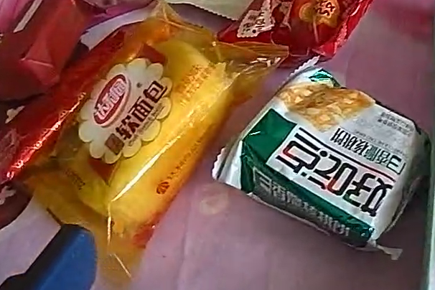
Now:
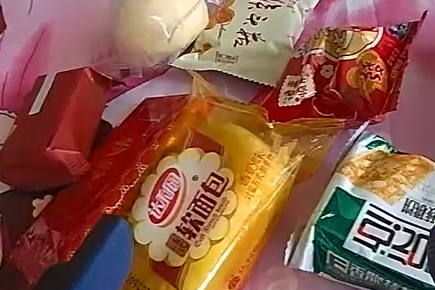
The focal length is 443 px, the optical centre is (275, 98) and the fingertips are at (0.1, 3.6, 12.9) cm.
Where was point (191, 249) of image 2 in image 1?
[124, 148]
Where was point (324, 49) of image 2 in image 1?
out of view
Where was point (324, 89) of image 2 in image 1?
[280, 23]
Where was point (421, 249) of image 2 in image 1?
[344, 177]
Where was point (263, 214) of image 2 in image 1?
[197, 125]
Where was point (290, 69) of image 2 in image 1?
[253, 5]
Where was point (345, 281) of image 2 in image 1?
[271, 203]
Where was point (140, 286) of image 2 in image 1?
[77, 180]
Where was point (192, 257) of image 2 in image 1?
[124, 155]
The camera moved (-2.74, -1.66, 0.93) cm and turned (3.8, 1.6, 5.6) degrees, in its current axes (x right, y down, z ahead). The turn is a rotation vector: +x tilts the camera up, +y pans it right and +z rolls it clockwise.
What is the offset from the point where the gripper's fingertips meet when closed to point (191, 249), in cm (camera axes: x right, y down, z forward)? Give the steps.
Same point in image 1: (124, 148)
Lens distortion: large, but it has little effect on this depth
With the camera's turn undone = (124, 148) rotated by (-3.8, -1.6, -5.6) degrees = (116, 194)
Shift in x = 116 − 191 = -75 px
Pixels from centre = 116 − 275 = -159 px
Depth = (focal length × move right − pixels from centre × move ahead) ÷ shift = (443 × (-2.74) − (-159) × 0.93) ÷ (-75) = (-1213.82 − (-147.87)) ÷ (-75) = -1065.95 ÷ (-75) = 14.2 cm
Right of the camera ≈ -2.9 cm
Down from the camera ≈ 5.1 cm
From the fingertips = (right, down, depth) − fingertips = (-2.9, 5.1, 14.2) − (0.1, 3.6, 12.9) = (-3.0, 1.5, 1.3) cm
Between the fingers? maybe
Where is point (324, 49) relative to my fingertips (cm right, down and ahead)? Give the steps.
Same point in image 1: out of view, so can't triangulate
Depth ≈ 19.6 cm
Right of the camera = (x − centre x) × depth ÷ focal length = (324 − 275) × 19.6 ÷ 443 = 2.2 cm
Down from the camera = (y − centre y) × depth ÷ focal length = (49 − 98) × 19.6 ÷ 443 = -2.2 cm
From the fingertips = (right, down, depth) − fingertips = (2.2, -2.2, 19.6) − (0.1, 3.6, 12.9) = (2.1, -5.8, 6.7) cm
Between the fingers? no
